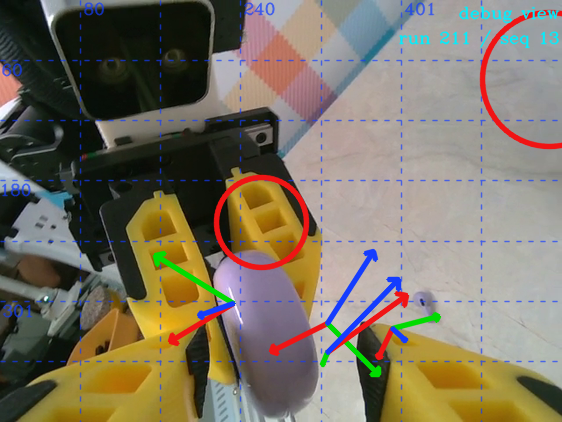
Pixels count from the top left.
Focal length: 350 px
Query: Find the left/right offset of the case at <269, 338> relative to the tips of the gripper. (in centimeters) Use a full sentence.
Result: Measured left/right from the fingertips, the case at <269, 338> sits 0.3 centimeters to the left.
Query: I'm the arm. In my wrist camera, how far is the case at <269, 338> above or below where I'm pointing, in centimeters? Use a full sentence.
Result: To line the gripper up with the case at <269, 338> in its own frame, it must move 0.7 centimeters up.
